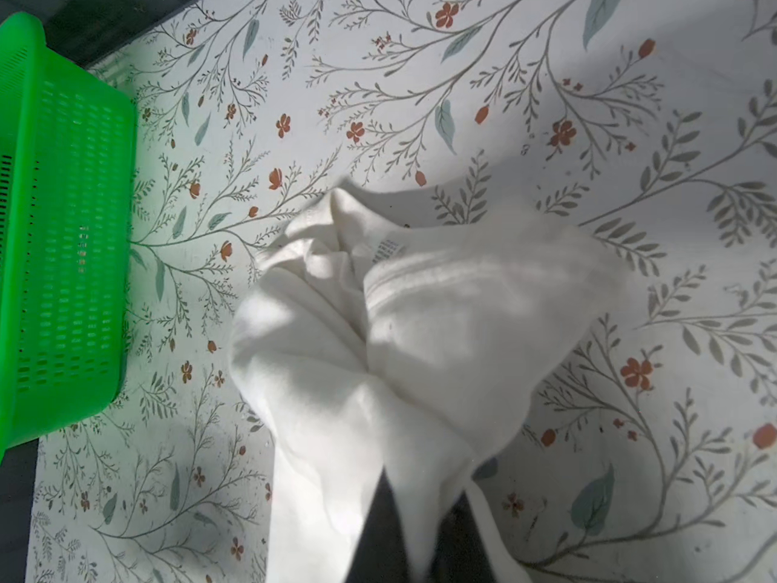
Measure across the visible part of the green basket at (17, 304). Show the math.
Real size ~ 30.7 cm
Edge pixels: (6, 449), (45, 42)
Size in the image = sqrt((45 - 6)**2 + (449 - 42)**2) = 409 px
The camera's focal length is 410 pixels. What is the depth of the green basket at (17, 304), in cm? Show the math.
Distance = focal length * real size / size in the image = 410 * 30.7 / 409 = 30.8 cm
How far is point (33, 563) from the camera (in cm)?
45.3
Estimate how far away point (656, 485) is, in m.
0.175
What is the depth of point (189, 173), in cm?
37.4
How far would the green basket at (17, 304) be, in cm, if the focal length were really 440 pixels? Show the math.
Distance = focal length * real size / size in the image = 440 * 30.7 / 409 = 33.0 cm
